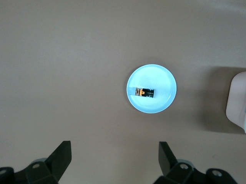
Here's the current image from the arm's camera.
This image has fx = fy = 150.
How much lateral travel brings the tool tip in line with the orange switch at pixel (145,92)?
Right: 8.7 cm

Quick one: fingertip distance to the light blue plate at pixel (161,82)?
Roughly 44.6 cm

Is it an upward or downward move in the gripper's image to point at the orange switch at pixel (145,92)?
Up

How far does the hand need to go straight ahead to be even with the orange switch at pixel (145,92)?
Roughly 38.2 cm

